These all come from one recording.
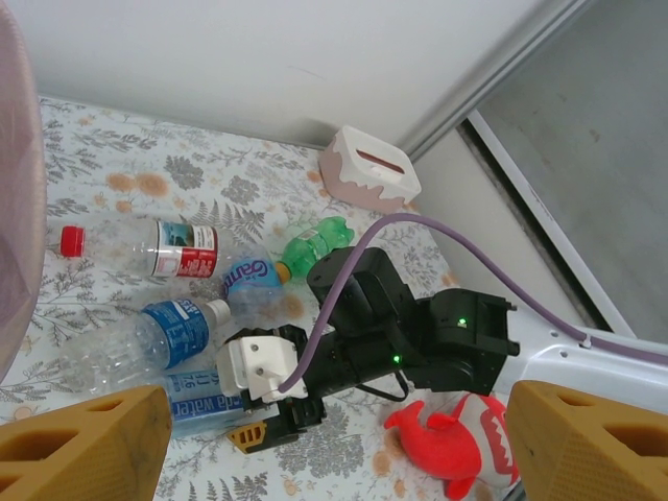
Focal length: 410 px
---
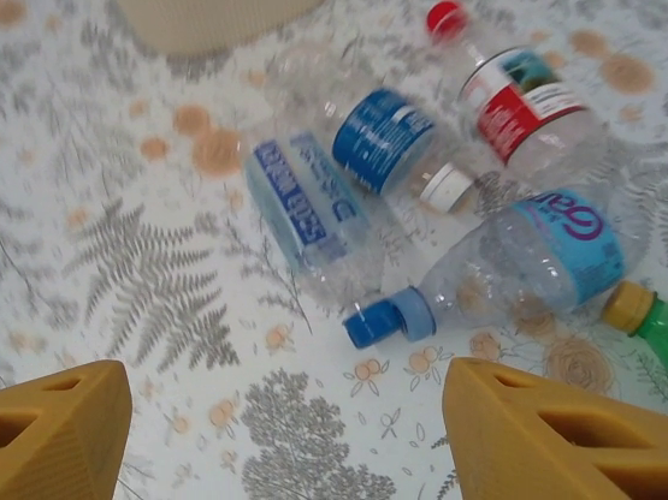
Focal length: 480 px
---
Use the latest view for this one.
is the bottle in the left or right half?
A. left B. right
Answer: B
